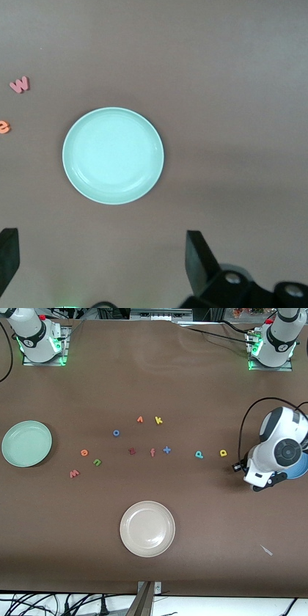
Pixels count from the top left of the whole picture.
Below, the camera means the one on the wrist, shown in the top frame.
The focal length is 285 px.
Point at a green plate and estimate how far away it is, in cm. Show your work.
Pixel: (113, 155)
Edges: (62, 156), (164, 156)
Size in pixels = 164 − 62 = 102 px
Physical size ≈ 19.8 cm
Depth = focal length × physical size / size in pixels = 285 × 19.8 / 102 = 55.3 cm
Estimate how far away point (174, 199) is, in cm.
59.6
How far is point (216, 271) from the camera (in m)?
0.113
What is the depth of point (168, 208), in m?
0.600
